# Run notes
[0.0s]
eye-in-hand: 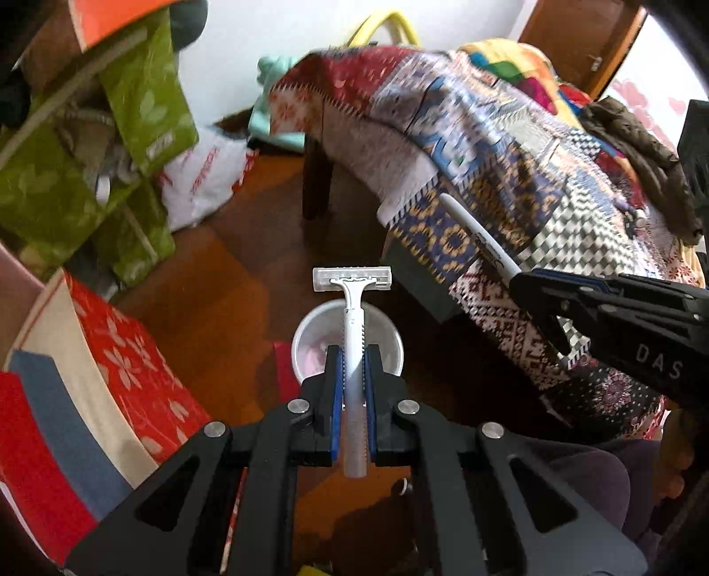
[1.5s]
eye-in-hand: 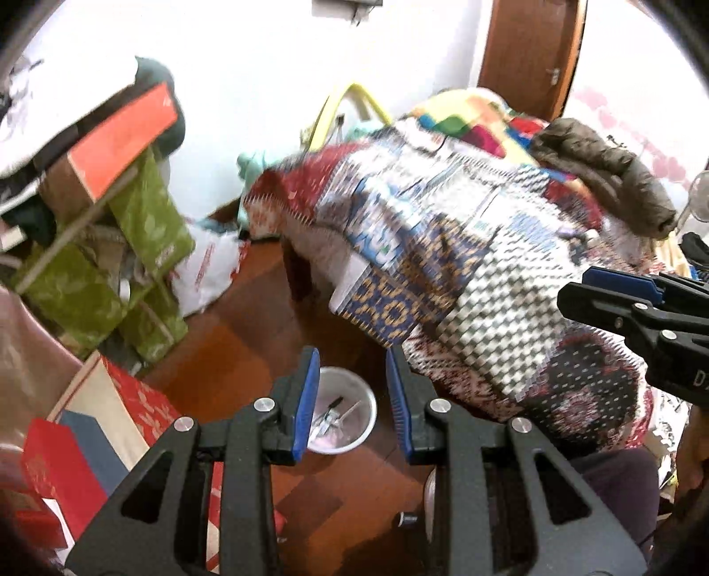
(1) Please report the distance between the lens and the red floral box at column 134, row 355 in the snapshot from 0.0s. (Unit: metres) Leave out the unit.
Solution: 0.357
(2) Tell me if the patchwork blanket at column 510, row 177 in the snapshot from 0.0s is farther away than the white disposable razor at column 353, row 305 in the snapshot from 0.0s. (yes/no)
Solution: Yes
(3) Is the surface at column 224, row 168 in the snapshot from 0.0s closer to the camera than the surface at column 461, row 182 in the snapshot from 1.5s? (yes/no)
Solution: No
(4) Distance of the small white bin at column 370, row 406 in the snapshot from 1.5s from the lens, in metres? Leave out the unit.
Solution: 0.515
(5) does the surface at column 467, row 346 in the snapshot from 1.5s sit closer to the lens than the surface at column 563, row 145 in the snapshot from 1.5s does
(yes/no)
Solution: Yes
